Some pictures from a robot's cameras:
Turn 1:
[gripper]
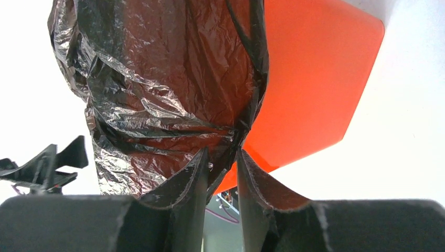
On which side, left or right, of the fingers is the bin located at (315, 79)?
Right
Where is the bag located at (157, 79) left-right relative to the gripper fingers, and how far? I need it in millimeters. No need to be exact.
Left 36 millimetres
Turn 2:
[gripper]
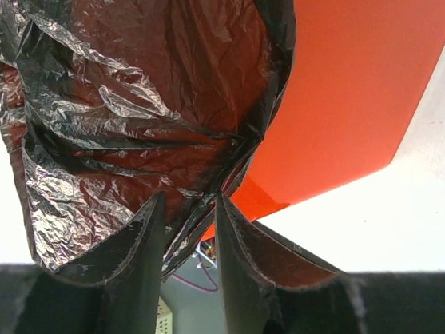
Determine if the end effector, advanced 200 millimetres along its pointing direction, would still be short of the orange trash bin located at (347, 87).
No
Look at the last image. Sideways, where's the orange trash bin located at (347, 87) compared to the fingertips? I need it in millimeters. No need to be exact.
Right 130 millimetres
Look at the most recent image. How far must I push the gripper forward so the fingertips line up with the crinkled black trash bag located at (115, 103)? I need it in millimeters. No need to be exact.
About 23 millimetres
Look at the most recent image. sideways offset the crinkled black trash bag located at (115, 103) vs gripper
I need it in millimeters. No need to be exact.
Left 29 millimetres
